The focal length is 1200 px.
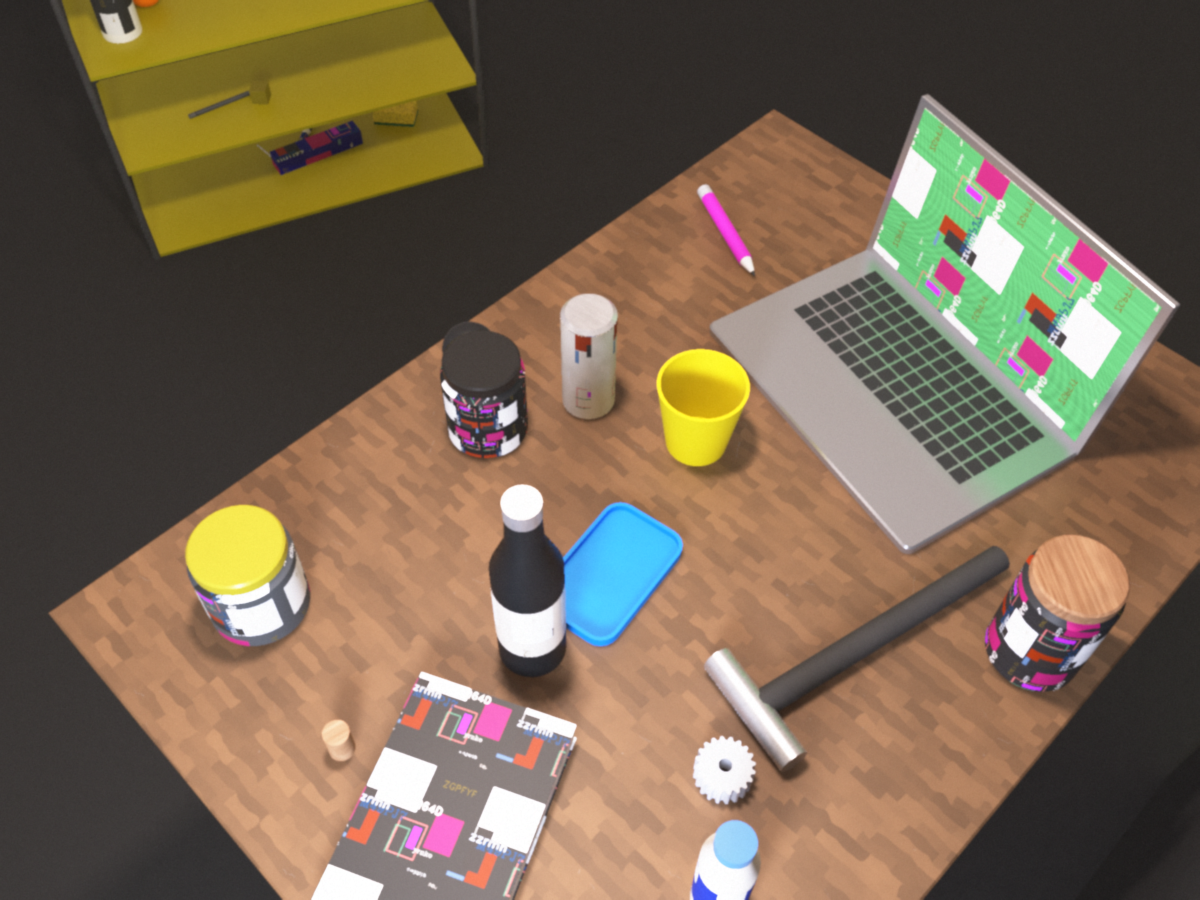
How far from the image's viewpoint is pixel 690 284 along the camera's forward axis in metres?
1.320

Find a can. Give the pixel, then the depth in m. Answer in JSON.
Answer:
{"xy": [588, 355], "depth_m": 1.124}

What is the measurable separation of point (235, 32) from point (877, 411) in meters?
1.408

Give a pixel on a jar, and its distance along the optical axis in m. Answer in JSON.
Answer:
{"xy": [1057, 612], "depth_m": 0.943}

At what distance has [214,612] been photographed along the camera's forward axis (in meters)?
1.013

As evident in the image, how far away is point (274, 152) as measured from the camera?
242.5cm

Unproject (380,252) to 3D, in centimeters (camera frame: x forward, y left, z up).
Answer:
(232.2, 42.4, 38.1)

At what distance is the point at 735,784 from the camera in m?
0.968

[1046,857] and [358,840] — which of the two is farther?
[1046,857]

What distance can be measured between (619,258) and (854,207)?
286 mm

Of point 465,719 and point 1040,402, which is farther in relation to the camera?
point 1040,402

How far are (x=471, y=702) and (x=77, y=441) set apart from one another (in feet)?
4.366

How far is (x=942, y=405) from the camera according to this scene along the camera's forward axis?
1208 millimetres

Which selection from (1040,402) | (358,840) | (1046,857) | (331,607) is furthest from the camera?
(1046,857)

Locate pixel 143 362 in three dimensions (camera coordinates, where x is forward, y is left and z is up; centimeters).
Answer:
(215.4, 81.8, 15.7)

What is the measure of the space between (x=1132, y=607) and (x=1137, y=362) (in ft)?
0.728

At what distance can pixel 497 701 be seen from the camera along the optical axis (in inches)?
39.38

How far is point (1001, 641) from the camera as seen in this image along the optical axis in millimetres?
1023

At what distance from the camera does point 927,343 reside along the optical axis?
49.46 inches
